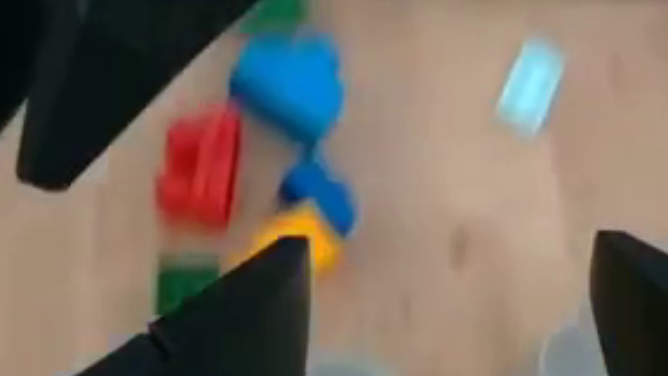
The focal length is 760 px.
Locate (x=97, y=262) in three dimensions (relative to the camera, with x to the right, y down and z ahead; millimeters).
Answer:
(-121, 37, 403)

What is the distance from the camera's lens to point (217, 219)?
16.08 inches

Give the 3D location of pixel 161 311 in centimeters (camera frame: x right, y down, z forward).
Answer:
(-8.2, 5.8, 37.4)

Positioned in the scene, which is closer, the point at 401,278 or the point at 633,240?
the point at 633,240

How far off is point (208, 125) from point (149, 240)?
68 mm

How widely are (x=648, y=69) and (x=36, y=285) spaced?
1.371 feet

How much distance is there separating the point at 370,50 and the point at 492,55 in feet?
0.280

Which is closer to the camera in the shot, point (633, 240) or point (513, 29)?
point (633, 240)

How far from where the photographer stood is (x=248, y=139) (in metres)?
0.445

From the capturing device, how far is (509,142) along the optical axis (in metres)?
0.479

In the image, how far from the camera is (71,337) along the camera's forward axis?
38.6 cm

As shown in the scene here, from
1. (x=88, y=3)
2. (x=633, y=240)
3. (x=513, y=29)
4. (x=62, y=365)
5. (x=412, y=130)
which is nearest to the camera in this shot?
(x=633, y=240)

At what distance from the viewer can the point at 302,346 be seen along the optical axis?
0.099 m

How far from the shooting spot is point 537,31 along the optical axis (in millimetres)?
523

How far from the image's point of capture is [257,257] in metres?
0.100

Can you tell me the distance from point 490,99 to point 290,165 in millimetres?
142

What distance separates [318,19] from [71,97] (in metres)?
0.344

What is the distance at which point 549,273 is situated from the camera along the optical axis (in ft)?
1.463

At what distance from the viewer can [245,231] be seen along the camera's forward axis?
1.389ft

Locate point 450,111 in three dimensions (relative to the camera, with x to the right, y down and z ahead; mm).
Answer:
(75, -49, 481)

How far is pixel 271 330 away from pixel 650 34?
1.750 ft

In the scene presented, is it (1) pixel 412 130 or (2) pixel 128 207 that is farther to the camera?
(1) pixel 412 130

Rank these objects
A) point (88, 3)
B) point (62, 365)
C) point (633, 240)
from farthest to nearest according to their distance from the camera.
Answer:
point (62, 365), point (88, 3), point (633, 240)
